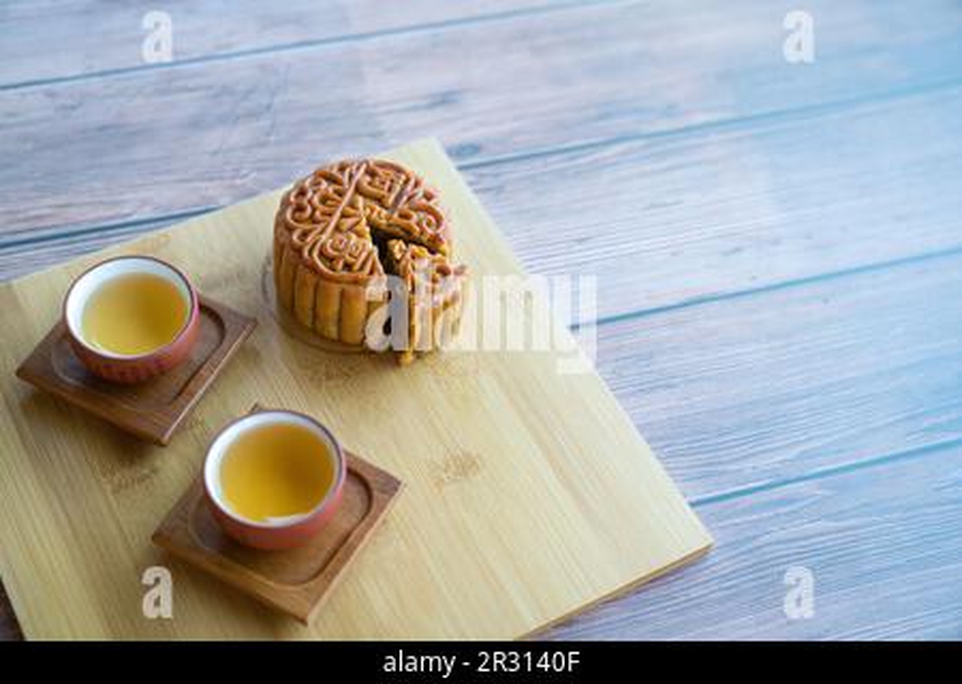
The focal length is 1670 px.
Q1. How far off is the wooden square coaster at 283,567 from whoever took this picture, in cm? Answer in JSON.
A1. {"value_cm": 65.6}

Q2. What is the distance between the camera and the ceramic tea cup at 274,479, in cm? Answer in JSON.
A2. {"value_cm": 66.7}

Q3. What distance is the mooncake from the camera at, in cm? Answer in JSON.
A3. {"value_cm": 70.8}

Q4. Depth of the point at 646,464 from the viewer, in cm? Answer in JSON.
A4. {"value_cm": 71.2}

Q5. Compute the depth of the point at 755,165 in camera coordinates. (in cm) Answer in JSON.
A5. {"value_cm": 84.8}

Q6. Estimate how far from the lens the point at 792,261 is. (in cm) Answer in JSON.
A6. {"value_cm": 80.8}

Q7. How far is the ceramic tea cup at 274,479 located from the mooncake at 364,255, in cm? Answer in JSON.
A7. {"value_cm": 10.5}

